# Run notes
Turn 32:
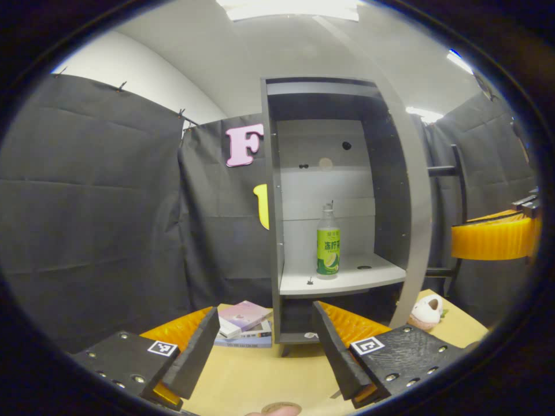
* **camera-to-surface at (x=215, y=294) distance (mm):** 1072
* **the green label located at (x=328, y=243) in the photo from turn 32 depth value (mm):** 500
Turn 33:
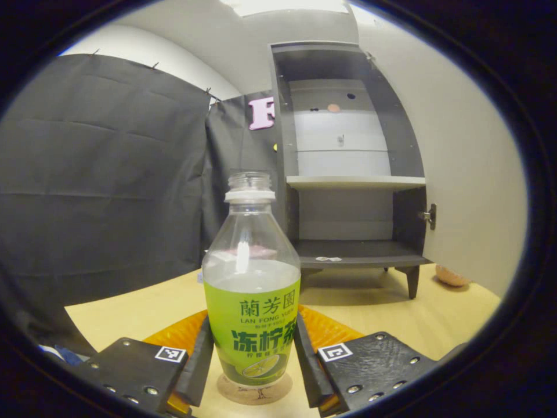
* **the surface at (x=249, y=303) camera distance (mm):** 86
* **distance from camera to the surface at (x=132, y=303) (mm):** 338
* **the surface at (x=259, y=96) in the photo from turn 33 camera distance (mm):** 1350
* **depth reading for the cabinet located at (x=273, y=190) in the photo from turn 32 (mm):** 446
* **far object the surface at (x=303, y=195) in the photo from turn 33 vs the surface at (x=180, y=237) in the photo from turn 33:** surface at (x=180, y=237) in the photo from turn 33
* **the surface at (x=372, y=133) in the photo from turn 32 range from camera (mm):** 642
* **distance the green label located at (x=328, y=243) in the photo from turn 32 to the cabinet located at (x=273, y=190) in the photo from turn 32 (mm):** 231
